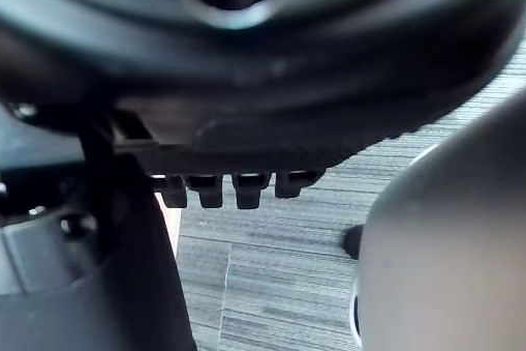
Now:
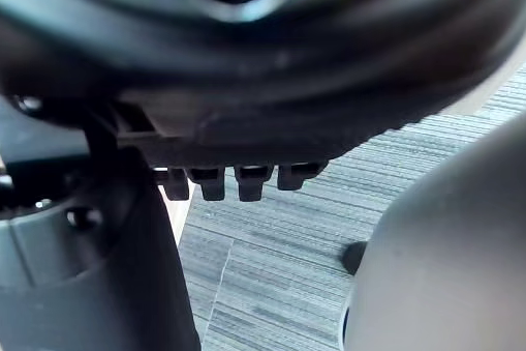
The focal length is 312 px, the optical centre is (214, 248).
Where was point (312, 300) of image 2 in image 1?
[321, 291]
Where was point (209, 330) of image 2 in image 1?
[221, 339]
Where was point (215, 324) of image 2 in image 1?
[227, 332]
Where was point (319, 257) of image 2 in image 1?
[321, 247]
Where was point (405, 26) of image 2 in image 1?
on the gripper
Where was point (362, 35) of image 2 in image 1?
on the gripper
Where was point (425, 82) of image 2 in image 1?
on the gripper
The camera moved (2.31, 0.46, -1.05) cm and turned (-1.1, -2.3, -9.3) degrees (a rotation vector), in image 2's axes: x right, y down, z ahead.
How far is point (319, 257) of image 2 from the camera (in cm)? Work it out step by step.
Same point in image 1: (321, 247)
Lens distortion: small
With the camera's turn undone = (321, 247) rotated by (1.1, 2.3, 9.3) degrees = (334, 260)
Disparity in x = 334 - 319 = 15 px
Pixels from centre = 334 - 214 = 120 px
Depth = (focal length * move right - pixels from centre * move ahead) / disparity = (312 * 2.31 - 120 * (-1.05)) / 15 = (720.72 - (-126)) / 15 = 846.72 / 15 = 56.4 cm
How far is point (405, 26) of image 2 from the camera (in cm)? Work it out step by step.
Same point in image 1: it moves with the camera, so can't triangulate
Depth by eye ~ 4.2 cm
